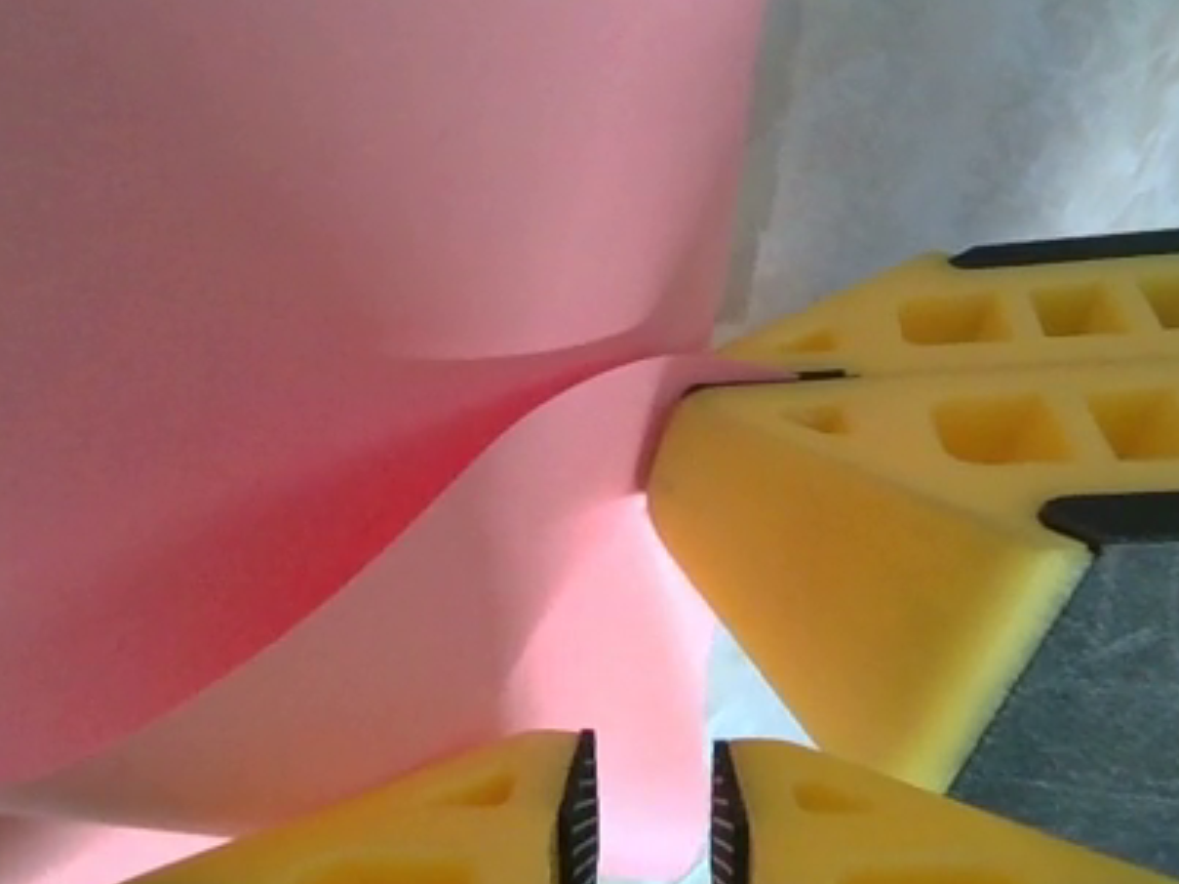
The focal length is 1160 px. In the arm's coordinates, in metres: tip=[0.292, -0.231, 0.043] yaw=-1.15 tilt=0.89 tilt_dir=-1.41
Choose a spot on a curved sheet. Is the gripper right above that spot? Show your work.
Curved sheet: at (258, 98)
Where the gripper would land: (431, 618)
Error right in the image ≈ -0.005 m
Error up in the image ≈ 0.054 m
Image right, in the arm's axes = (cos(yaw), sin(yaw)) = (cos(-1.15), sin(-1.15)) = (0.408, -0.913)
Image up, in the arm's axes = (-sin(yaw), cos(yaw)) = (0.913, 0.408)
Move = error right × image right + error up × image up = -0.005 × (0.408, -0.913) + 0.054 × (0.913, 0.408) = (0.047, 0.027) m
Target = tip + move = (0.292, -0.231) + (0.047, 0.027) = (0.339, -0.204) m
Distance to move = √(0.047² + 0.027²) = 0.054 m
Lined up (within 0.02 m)? 0.054 ≥ 0.02, so no
